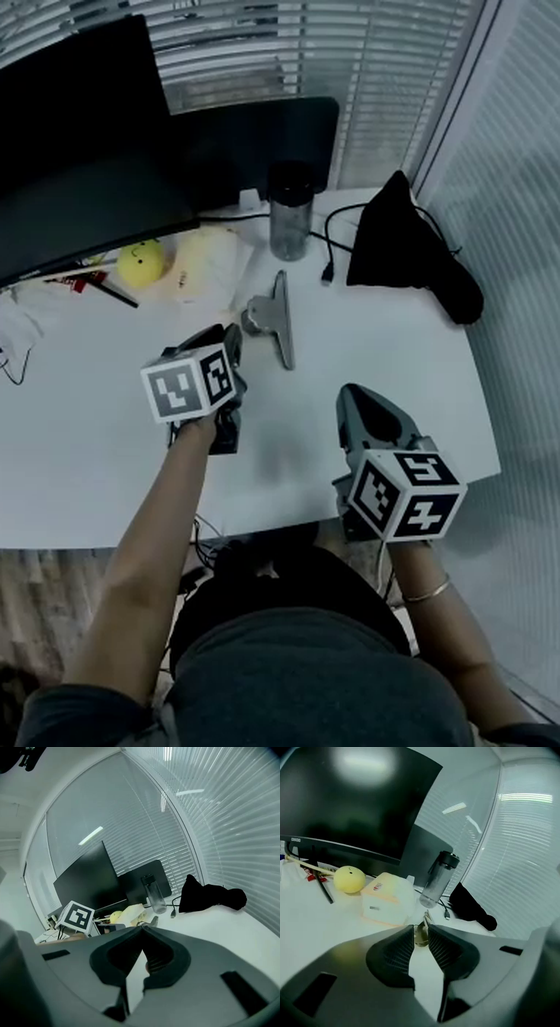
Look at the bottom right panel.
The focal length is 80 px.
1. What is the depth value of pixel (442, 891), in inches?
I'd say 10.9 in.
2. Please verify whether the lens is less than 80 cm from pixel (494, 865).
Yes.
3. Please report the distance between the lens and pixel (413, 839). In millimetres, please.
282 mm.
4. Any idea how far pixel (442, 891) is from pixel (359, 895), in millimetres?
I get 257 mm.
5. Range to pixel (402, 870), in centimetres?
Roughly 32.9 cm from the viewpoint.
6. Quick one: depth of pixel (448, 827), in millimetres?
Roughly 352 mm from the viewpoint.
